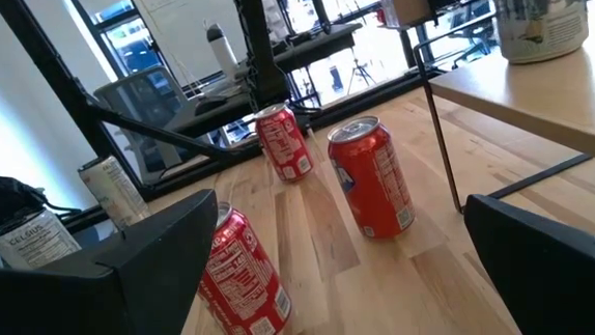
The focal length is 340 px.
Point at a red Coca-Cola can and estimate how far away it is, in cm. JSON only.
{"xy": [282, 139], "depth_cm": 54.4}
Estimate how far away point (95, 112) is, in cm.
65.0
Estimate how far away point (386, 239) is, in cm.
36.4
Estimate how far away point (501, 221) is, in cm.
9.2
